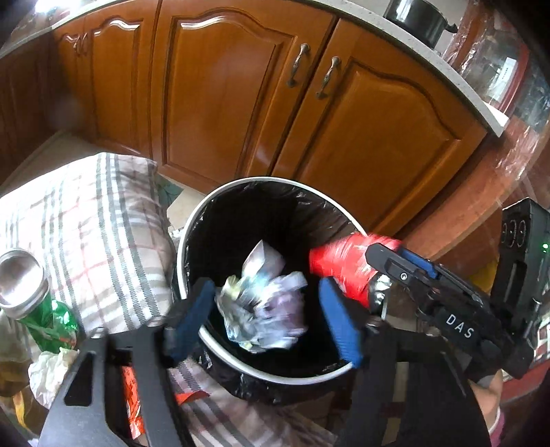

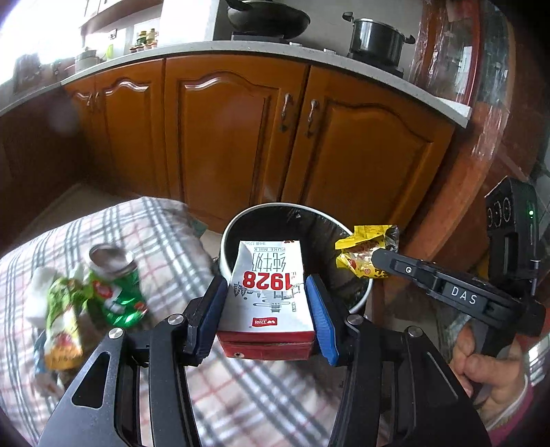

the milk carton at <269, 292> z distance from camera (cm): 11.2
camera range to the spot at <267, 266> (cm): 13.1
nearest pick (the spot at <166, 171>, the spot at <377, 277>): spot at <377, 277>
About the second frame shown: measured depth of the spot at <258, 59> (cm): 43.6
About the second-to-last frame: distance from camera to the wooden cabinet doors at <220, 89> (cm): 45.9
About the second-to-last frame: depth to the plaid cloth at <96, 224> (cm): 15.3
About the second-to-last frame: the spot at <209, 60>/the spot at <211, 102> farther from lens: spot at <211, 102>
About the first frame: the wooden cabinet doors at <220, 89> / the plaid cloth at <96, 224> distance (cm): 46.7
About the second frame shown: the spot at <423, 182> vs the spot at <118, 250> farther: spot at <423, 182>
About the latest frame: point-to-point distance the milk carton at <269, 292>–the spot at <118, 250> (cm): 15.5
